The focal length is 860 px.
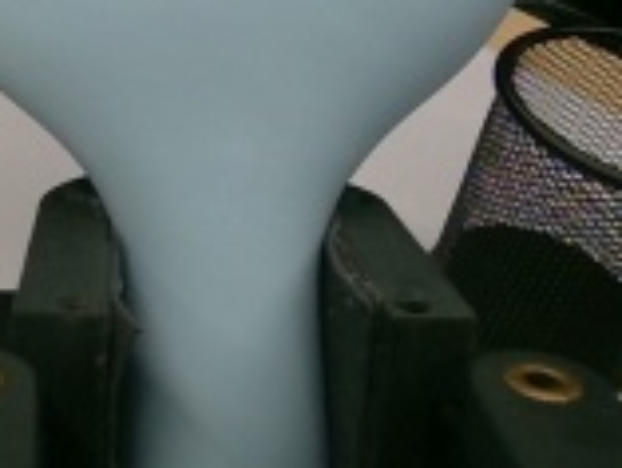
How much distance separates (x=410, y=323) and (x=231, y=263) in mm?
16

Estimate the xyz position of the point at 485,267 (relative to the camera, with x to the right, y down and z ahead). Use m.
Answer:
(0.055, 0.011, 0.301)

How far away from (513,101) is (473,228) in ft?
0.162

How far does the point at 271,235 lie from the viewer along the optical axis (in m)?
0.078

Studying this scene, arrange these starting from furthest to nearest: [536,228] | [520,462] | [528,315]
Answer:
[528,315] > [536,228] > [520,462]

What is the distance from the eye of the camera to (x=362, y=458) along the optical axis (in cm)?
7.9

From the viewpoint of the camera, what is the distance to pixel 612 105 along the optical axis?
32.0cm

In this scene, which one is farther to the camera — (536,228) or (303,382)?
(536,228)

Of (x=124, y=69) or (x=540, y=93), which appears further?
(x=540, y=93)

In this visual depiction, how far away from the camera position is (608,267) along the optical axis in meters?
0.276

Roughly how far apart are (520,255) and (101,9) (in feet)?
0.771

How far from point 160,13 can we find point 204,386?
0.034 metres

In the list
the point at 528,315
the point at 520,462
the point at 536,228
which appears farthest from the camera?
the point at 528,315

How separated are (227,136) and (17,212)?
0.897 ft

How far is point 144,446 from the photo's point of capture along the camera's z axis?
0.083 m

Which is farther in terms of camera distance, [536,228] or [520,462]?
[536,228]

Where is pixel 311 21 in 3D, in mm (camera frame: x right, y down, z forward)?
(0, -17, 72)

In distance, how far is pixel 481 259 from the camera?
0.303m

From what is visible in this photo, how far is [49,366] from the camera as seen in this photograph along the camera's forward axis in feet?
0.231

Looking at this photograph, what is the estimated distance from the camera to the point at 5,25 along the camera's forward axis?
69mm

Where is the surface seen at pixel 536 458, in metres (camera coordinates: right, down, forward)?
(0.015, 0.016, 0.066)

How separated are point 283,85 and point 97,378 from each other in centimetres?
2.9

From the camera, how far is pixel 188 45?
70 millimetres
